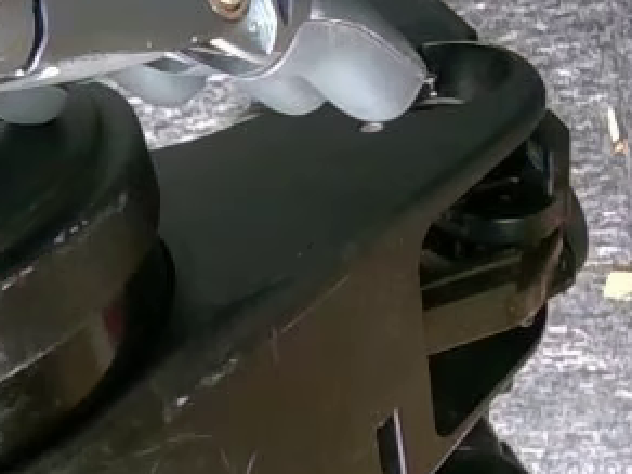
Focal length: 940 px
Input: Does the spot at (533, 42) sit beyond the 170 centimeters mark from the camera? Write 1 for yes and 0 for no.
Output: 0
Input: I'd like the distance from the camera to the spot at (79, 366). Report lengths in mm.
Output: 221 millimeters
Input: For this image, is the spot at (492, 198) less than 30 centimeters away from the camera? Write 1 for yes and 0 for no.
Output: 0
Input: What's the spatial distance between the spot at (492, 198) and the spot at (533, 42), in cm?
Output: 65.9 centimeters
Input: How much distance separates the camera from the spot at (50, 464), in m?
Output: 0.216 meters
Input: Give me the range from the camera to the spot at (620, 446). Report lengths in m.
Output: 1.249 meters
